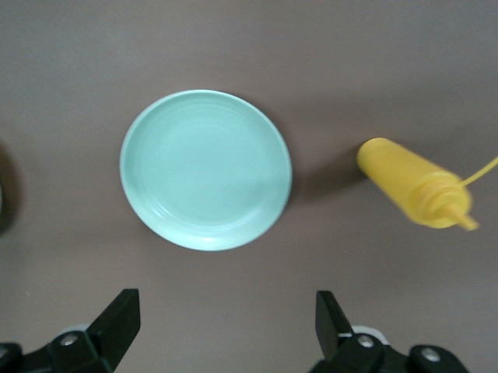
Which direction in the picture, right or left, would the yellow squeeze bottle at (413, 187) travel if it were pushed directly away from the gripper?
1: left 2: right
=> 2
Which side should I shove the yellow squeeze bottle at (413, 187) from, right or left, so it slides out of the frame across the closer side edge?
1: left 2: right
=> 1
